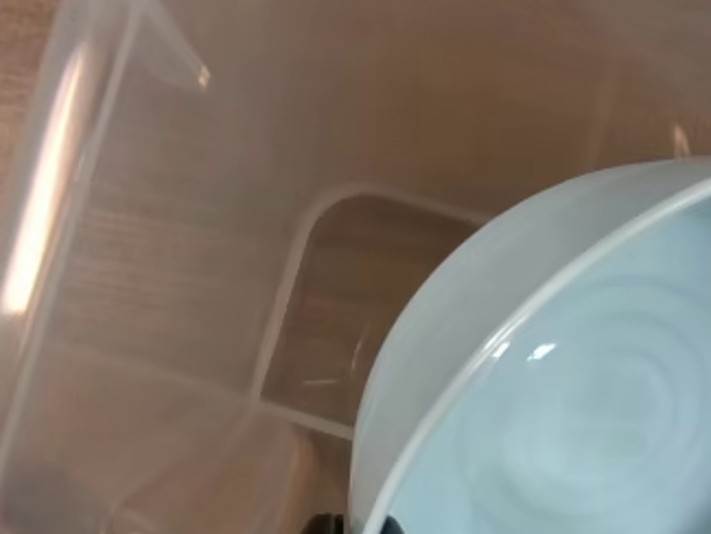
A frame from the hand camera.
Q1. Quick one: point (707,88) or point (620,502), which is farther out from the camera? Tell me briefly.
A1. Of point (620,502) and point (707,88), the more distant from the viewpoint is point (707,88).

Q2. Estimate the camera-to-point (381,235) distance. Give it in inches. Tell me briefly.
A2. Point (381,235) is at a depth of 8.1 inches.

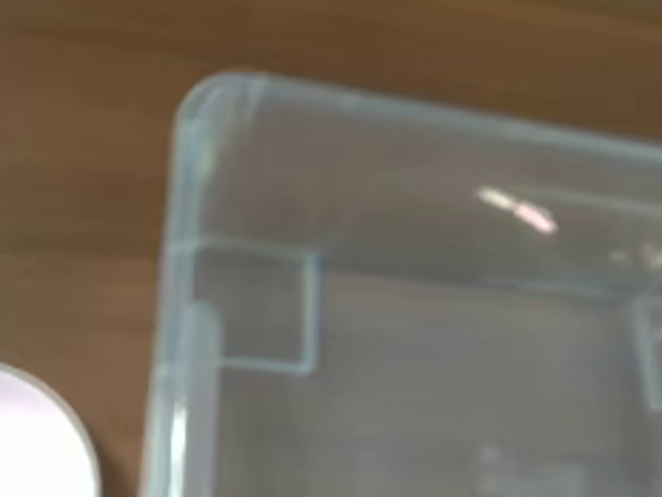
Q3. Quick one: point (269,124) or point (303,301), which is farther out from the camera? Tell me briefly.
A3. Of point (303,301) and point (269,124), the more distant from the viewpoint is point (303,301).

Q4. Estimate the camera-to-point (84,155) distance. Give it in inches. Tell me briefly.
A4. Point (84,155) is at a depth of 20.1 inches.

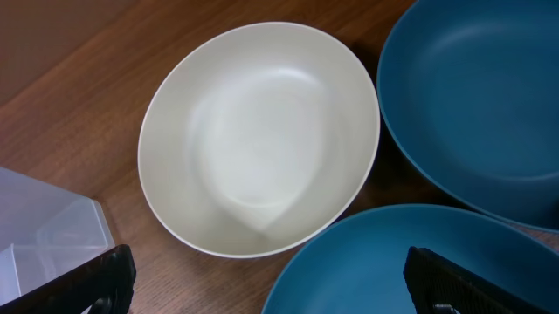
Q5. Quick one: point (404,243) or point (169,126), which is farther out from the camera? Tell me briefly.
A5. Of point (169,126) and point (404,243), the more distant from the viewpoint is point (169,126).

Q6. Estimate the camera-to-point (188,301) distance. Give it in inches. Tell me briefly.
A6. Point (188,301) is at a depth of 9.5 inches.

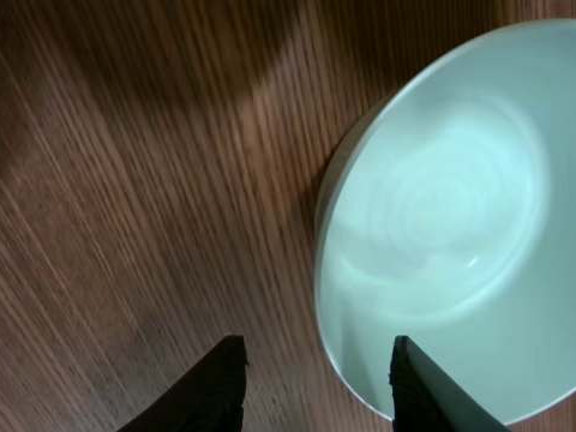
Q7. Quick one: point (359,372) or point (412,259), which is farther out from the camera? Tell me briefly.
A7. Of point (412,259) and point (359,372), the more distant from the viewpoint is point (412,259).

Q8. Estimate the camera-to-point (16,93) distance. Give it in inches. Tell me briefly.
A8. Point (16,93) is at a depth of 4.4 inches.

